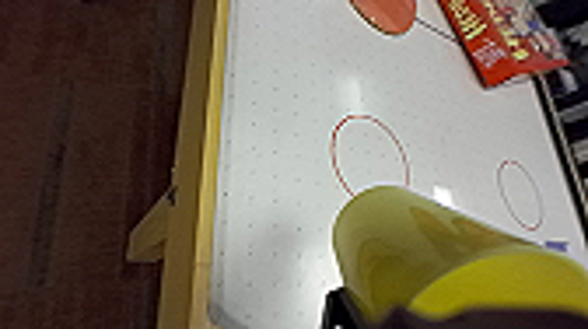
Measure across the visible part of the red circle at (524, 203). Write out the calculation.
True span ≈ 13.2 cm
Endpoints: (504, 161), (538, 230)
Apparent span = sqrt((538 - 504)^2 + (230 - 161)^2) = 77 px
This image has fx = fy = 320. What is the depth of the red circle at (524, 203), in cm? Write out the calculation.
Depth = focal length * true span / apparent span = 320 * 13.2 / 77 = 54.9 cm
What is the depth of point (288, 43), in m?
0.382
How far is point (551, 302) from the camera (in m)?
0.114
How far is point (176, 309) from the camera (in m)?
0.268
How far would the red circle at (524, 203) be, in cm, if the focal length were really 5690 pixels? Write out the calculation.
Depth = focal length * true span / apparent span = 5690 * 13.2 / 77 = 975.4 cm
